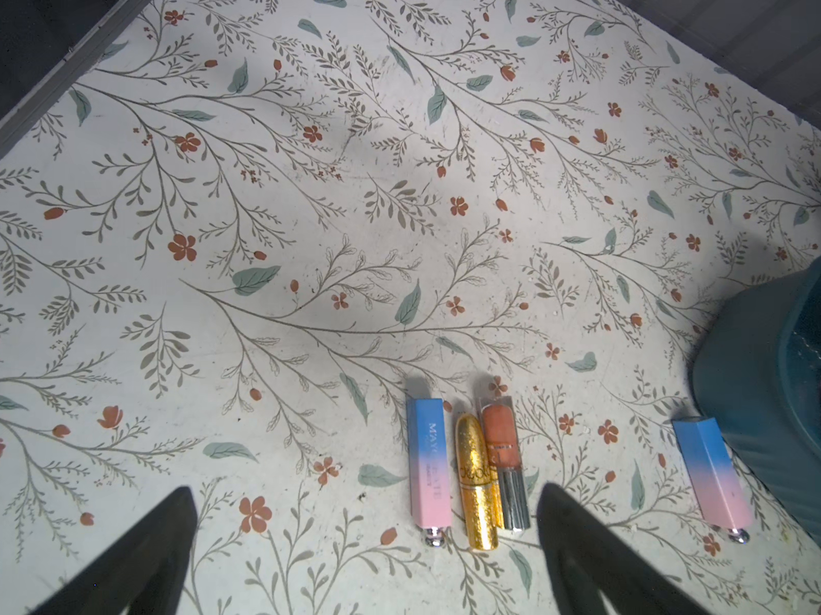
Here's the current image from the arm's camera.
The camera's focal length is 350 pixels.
(1) Please say if the gold glitter lipstick at pixel (476, 479) is on the left or right of the tool.
Solution: right
(2) Is the blue-pink tube at pixel (425, 462) further left than the gripper is? (Y/N)
Solution: N
(3) how far do the fingers have to go forward to get to the gold glitter lipstick at pixel (476, 479)
[m] No need to be exact. Just the number.
Solution: 0.08
(4) How should I move, left or right, to get my gripper in line with the orange lipstick at pixel (504, 447)?
Solution: right
(5) How far forward until the jaws are level with the blue-pink tube at pixel (425, 462)? [m] No need to be exact. Just the number.
Solution: 0.09
